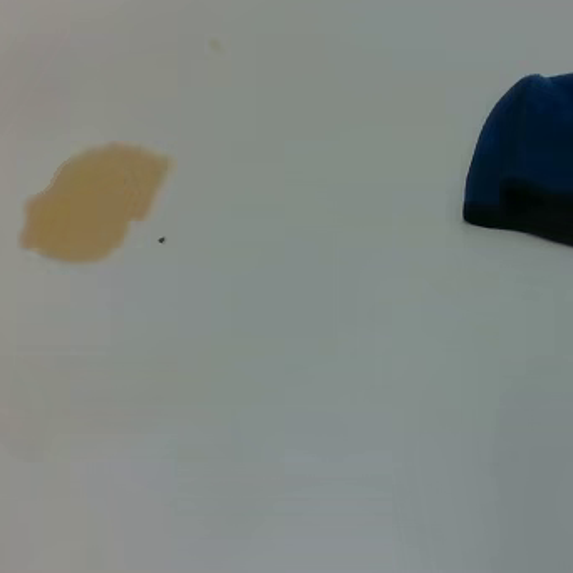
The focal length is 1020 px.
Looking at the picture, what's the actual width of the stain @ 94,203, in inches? About 3.8 in
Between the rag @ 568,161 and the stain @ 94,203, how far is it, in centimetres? About 28.7 cm
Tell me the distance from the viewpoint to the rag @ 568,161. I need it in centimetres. About 60.8 cm
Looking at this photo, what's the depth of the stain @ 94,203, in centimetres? About 62.3 cm
